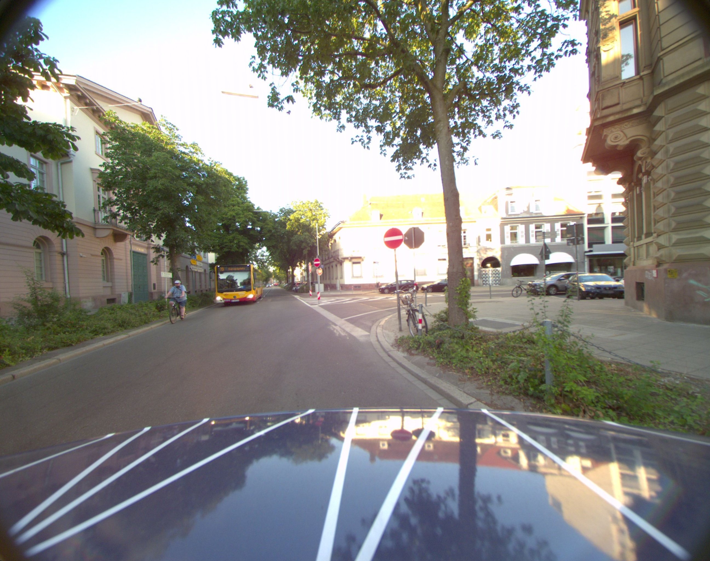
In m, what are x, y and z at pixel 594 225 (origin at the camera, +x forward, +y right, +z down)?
(29.95, 28.57, -6.89)

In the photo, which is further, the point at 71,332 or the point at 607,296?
the point at 607,296

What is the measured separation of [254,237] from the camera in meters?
31.7

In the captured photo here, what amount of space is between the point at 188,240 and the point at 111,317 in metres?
5.68

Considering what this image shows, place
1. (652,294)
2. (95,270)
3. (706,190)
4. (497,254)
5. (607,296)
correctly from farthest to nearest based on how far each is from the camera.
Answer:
(497,254), (95,270), (607,296), (652,294), (706,190)

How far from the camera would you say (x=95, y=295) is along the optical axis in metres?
15.9

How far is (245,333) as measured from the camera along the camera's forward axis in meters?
8.20

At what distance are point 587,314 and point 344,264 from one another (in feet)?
86.9

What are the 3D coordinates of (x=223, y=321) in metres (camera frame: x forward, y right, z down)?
(11.13, -5.92, 1.72)

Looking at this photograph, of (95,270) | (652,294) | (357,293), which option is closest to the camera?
(652,294)

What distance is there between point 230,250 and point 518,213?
119 feet

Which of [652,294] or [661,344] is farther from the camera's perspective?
[652,294]

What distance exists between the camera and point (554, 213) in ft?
98.8

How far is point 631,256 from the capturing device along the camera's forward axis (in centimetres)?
801

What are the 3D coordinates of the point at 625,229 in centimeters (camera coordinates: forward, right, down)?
(827, 894, -177)

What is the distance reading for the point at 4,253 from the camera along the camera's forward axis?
1123 centimetres

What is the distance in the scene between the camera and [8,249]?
449 inches

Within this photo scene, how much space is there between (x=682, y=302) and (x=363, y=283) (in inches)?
1085

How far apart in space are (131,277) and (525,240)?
40285mm

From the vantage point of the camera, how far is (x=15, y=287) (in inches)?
457

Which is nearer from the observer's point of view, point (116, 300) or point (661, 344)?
point (661, 344)

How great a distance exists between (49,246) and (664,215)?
25.1 meters

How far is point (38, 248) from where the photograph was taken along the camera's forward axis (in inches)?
534
